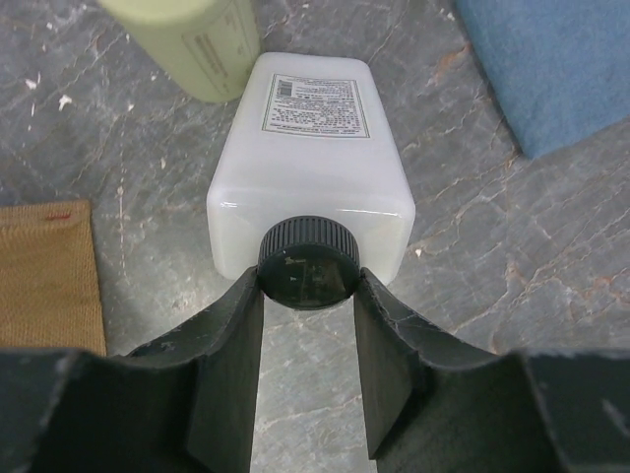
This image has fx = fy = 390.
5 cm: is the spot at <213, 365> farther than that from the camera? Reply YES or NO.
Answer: YES
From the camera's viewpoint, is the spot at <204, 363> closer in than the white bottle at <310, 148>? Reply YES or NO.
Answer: YES
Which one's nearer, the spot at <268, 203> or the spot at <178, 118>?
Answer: the spot at <268, 203>
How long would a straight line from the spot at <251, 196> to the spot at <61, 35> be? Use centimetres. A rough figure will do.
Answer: 23 cm
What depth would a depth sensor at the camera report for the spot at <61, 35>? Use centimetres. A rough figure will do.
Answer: 27 cm
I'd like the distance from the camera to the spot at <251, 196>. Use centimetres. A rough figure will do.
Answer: 15 cm
